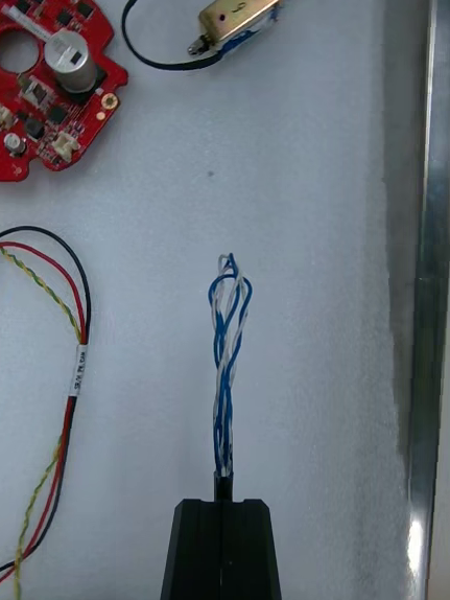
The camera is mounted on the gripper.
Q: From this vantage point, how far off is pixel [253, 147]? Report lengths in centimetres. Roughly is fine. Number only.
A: 17
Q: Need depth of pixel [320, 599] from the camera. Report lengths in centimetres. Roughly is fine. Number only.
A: 19
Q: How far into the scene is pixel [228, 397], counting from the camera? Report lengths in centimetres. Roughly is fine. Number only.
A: 18
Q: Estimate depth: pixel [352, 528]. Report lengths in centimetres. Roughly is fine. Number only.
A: 19
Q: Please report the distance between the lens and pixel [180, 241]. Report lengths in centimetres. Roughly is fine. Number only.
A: 18
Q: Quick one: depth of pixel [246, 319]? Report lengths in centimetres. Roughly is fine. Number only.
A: 18
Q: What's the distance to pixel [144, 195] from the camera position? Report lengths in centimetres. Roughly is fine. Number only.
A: 18
